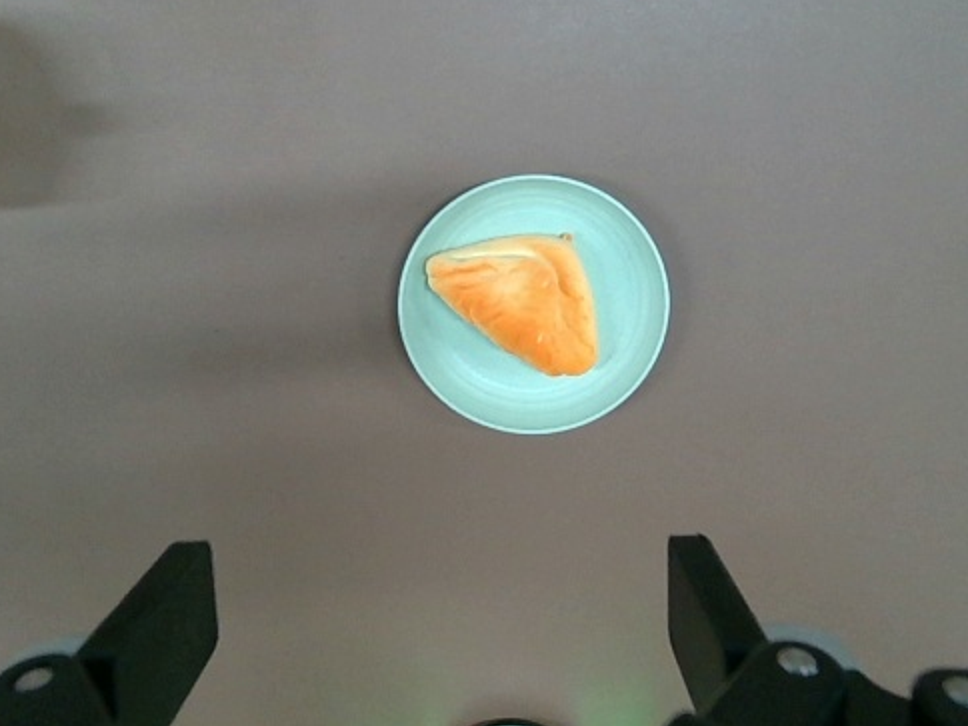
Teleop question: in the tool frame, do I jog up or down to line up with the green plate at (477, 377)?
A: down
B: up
A
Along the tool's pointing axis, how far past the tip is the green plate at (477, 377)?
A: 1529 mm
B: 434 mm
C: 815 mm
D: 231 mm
B
